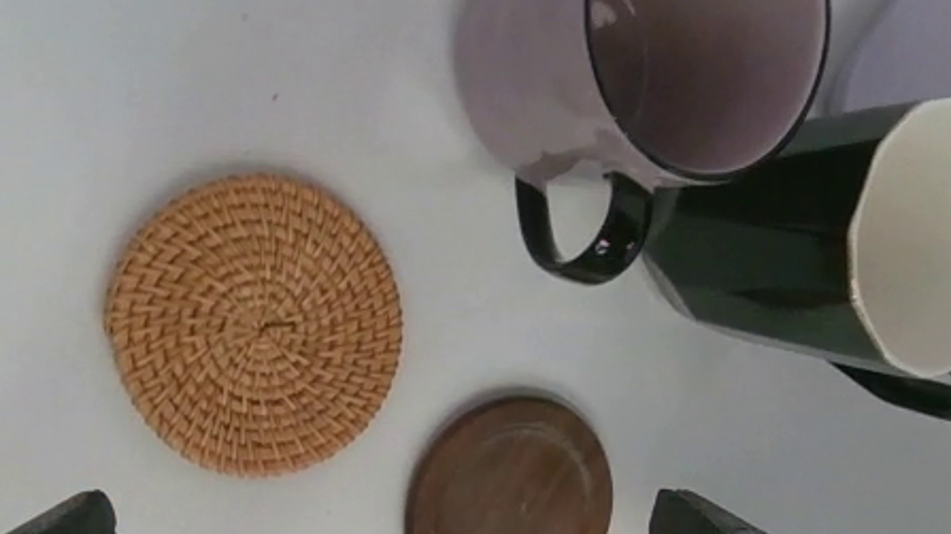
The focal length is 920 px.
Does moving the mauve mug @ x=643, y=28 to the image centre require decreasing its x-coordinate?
yes
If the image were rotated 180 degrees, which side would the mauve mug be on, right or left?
left
